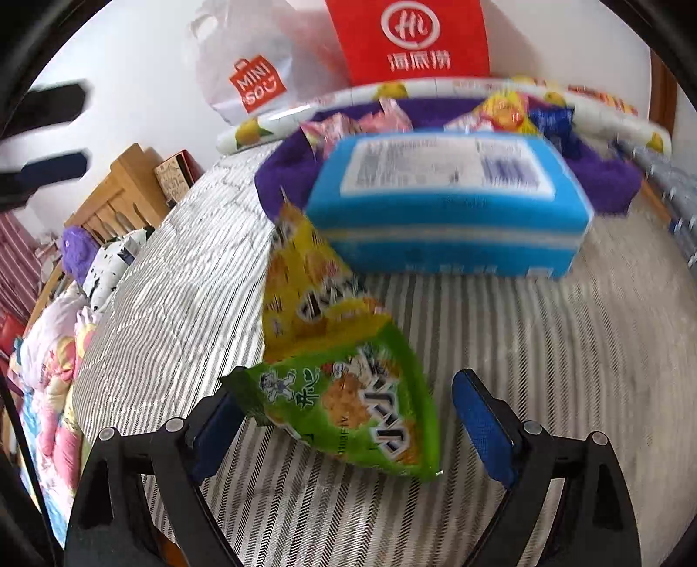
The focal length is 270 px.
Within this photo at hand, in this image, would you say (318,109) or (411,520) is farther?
(318,109)

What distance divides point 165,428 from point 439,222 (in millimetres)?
143

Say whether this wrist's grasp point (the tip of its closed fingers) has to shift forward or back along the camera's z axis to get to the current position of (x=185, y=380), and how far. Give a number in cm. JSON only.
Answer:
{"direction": "forward", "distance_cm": 2.6}

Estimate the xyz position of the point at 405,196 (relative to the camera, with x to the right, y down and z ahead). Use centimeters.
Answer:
(2.5, -4.7, 12.0)

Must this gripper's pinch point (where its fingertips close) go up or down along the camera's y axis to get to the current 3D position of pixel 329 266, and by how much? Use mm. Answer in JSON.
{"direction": "up", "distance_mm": 52}

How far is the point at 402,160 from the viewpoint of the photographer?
13.5cm

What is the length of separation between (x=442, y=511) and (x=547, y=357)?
0.09 metres

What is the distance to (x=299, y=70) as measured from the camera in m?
0.31

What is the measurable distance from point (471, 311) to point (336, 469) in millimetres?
107

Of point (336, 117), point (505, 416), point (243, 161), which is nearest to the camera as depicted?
point (505, 416)

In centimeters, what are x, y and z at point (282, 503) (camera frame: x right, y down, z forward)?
(-3.5, 10.2, 10.0)

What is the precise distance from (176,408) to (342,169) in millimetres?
189

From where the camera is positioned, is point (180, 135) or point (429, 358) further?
point (180, 135)

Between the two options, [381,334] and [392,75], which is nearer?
[381,334]

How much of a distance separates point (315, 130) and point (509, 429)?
0.817 ft

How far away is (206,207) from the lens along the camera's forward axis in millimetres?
314

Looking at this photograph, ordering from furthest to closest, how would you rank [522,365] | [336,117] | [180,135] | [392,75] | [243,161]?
[180,135]
[243,161]
[392,75]
[336,117]
[522,365]

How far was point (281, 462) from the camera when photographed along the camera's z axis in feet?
0.37

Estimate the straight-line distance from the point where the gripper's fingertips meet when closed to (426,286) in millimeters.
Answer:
65

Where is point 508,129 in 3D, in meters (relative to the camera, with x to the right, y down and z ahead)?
(0.153, -0.164, 0.194)

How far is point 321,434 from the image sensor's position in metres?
0.10

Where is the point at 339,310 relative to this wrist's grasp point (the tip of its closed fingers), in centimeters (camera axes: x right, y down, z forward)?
(-0.8, -2.9, 0.1)

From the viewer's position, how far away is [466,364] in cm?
12.2

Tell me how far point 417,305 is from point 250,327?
0.11 meters

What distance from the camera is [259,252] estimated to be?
0.710ft

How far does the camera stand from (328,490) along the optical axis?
0.331 feet

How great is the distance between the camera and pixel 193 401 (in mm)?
144
